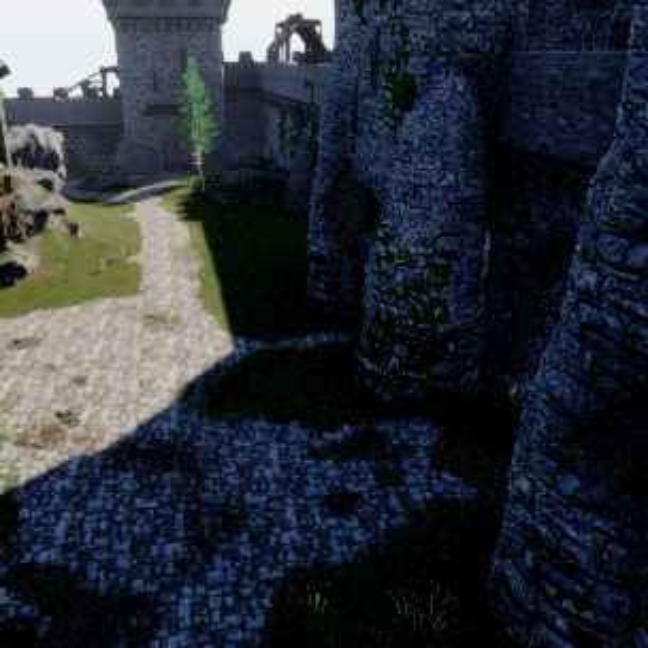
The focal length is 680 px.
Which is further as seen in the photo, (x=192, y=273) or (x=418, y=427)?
(x=192, y=273)

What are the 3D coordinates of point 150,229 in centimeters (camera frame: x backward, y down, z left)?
(-4412, -618, 1135)

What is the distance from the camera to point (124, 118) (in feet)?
218

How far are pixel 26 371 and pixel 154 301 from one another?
8.07 m

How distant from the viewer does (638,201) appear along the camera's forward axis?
10.5 m

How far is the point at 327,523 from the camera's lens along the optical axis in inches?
673

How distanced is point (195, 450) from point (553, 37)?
69.0ft

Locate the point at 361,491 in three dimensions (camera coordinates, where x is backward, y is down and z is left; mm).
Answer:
(-18361, 4493, -983)

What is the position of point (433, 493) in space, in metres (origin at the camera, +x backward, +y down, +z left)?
(-18.35, 4.53, -2.92)

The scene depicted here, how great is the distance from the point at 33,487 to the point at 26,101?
5955 centimetres

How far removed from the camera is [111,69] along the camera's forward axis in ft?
222

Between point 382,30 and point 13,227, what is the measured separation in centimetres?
2198

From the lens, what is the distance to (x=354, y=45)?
25.7 m

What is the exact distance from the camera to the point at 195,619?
14.0m

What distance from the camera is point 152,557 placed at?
1561cm

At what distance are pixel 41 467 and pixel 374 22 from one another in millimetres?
17735

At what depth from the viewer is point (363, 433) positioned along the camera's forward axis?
2116 cm

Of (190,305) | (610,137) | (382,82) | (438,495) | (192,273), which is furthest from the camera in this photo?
(192,273)

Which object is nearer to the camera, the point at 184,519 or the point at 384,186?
the point at 184,519

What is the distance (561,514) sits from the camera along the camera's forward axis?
12239 mm

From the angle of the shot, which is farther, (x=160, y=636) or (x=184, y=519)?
(x=184, y=519)

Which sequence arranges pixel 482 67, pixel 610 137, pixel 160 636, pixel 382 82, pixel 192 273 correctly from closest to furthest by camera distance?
pixel 160 636 → pixel 610 137 → pixel 482 67 → pixel 382 82 → pixel 192 273

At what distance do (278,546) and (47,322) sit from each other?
669 inches
